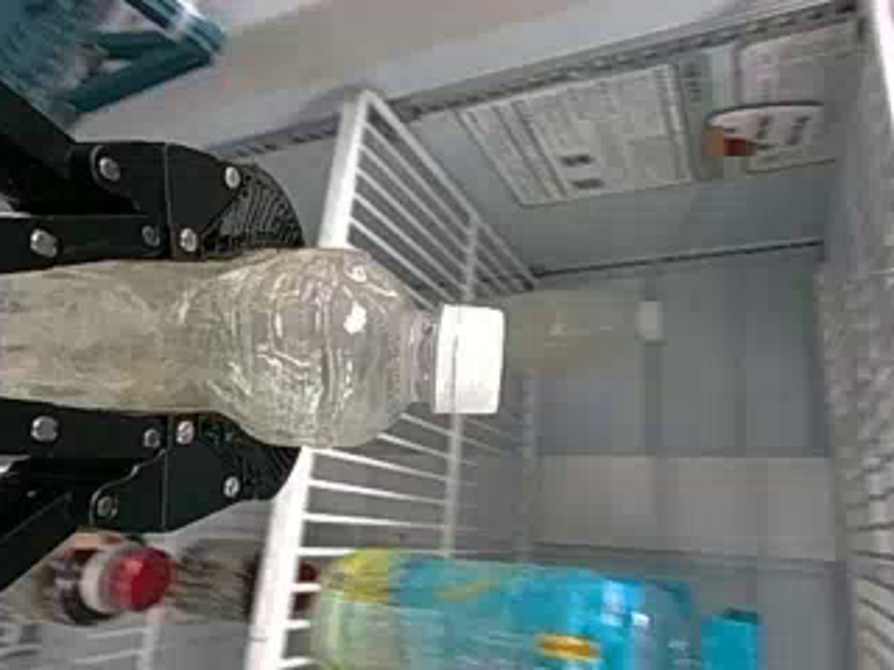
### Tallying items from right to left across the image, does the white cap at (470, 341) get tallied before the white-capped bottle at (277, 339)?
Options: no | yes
yes

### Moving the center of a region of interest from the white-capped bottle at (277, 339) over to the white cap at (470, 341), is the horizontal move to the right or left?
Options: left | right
right

